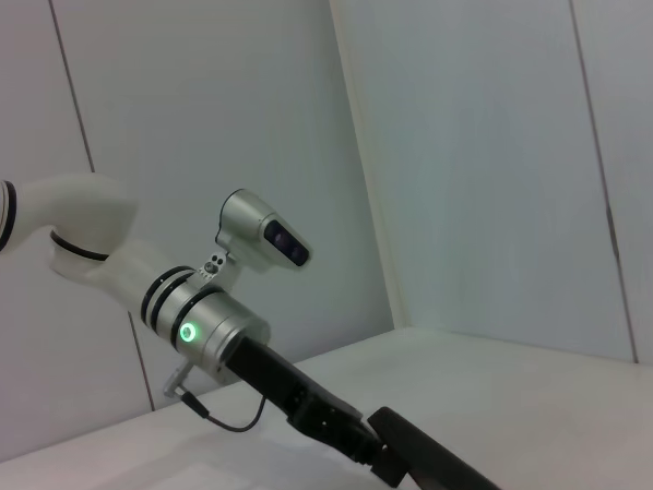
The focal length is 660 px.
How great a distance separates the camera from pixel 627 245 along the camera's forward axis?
59.6 cm

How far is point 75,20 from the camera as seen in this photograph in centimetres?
70.8

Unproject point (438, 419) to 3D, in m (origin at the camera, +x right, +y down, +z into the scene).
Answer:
(0.100, 0.157, 0.592)

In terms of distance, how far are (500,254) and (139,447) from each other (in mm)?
434

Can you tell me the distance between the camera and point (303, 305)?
86.9 centimetres

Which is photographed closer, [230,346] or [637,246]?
[230,346]

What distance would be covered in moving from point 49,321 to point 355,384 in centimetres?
33.6

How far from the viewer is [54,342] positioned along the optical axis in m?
0.717

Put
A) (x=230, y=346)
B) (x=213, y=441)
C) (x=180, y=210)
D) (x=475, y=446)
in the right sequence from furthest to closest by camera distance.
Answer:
(x=180, y=210), (x=213, y=441), (x=475, y=446), (x=230, y=346)

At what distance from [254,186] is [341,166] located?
0.130 m

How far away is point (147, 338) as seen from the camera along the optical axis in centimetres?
76.6

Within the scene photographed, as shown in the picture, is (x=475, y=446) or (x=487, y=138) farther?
(x=487, y=138)

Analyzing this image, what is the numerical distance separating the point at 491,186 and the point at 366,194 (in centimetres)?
22.8

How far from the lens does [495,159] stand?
706 millimetres

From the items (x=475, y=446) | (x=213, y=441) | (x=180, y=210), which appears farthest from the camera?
(x=180, y=210)

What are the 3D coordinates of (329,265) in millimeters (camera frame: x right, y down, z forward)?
(4, 28, 887)

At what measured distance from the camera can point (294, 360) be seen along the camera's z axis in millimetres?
866

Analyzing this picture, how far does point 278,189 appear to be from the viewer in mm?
840

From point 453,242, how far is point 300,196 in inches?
8.06

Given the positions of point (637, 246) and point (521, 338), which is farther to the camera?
point (521, 338)

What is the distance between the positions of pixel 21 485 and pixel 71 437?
0.109 m

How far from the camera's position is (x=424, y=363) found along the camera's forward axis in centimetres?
76.0

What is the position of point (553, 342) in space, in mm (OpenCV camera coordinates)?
(247, 106, 721)
